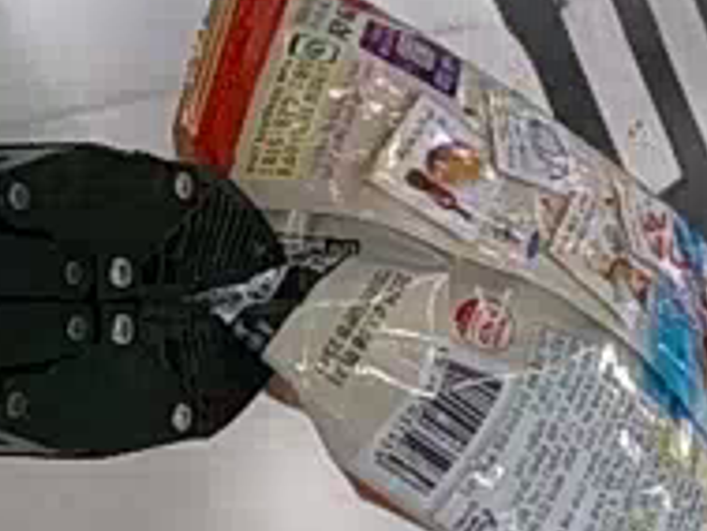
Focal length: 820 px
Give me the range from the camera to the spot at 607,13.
2.53 meters
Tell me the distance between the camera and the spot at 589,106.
2.26 meters
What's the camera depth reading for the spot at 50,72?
0.32 meters
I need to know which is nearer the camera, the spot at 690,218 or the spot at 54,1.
the spot at 54,1
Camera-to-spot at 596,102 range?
2.29 meters
